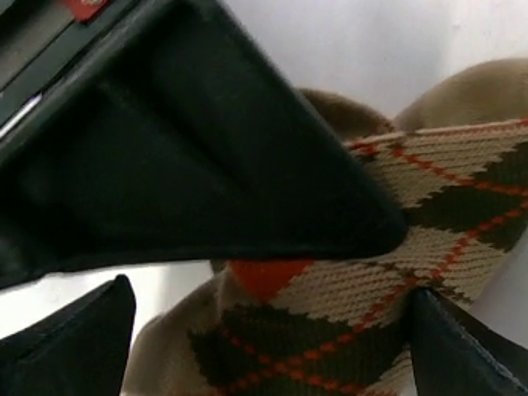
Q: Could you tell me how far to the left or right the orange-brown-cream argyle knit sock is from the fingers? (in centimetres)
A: right: 0.3
